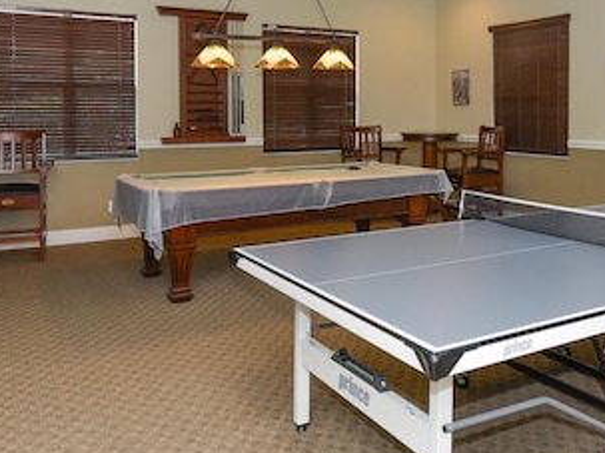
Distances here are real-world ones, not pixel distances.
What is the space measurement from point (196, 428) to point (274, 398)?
42 centimetres

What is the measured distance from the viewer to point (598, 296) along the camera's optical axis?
2.06 metres

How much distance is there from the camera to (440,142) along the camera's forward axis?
27.4 feet

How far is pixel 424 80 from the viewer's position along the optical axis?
28.3 feet

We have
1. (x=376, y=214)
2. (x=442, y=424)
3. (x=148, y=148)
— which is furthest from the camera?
(x=148, y=148)

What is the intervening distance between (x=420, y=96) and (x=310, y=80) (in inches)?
57.3

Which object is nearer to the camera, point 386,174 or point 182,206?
point 182,206

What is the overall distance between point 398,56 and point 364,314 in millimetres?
6919

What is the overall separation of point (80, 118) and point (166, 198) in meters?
2.87

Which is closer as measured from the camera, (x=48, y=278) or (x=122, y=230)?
(x=48, y=278)

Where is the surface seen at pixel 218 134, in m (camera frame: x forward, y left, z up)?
(7.52, 0.84, 0.94)

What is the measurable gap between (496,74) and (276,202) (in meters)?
3.77

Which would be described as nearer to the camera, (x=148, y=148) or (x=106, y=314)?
(x=106, y=314)

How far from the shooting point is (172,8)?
7.20 metres

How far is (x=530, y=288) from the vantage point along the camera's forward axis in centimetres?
217

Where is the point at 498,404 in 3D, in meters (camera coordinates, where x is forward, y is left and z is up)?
(3.06, -0.85, -0.77)

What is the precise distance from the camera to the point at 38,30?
6.80 m

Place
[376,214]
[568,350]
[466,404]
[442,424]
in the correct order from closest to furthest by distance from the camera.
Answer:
[442,424] → [466,404] → [568,350] → [376,214]

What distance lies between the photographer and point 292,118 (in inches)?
313

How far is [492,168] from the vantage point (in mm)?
7541

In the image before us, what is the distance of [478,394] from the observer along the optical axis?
3.16 metres

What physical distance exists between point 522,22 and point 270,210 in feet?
12.5

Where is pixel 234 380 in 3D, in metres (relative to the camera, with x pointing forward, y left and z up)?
(3.49, 0.32, -0.73)
